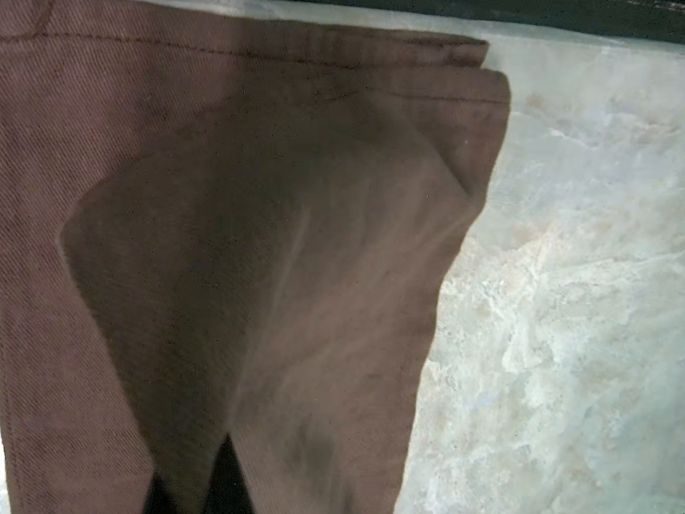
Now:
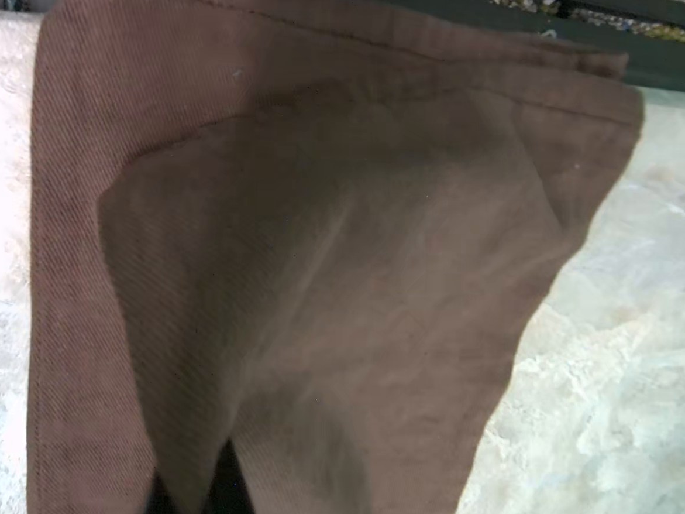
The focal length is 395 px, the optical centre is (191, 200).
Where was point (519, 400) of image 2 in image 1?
[443, 322]
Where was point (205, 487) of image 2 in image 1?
on the gripper
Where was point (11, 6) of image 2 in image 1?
out of view
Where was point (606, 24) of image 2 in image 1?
out of view
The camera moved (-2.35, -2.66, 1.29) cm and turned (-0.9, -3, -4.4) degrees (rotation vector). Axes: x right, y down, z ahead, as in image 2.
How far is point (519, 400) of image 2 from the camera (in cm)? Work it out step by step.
Match in image 1: (443, 322)
Lens distortion: small, but non-square pixels can throw off triangulation
Depth ≈ 21.8 cm
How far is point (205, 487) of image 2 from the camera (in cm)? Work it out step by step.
Match in image 1: it moves with the camera, so can't triangulate
Depth ≈ 6.9 cm
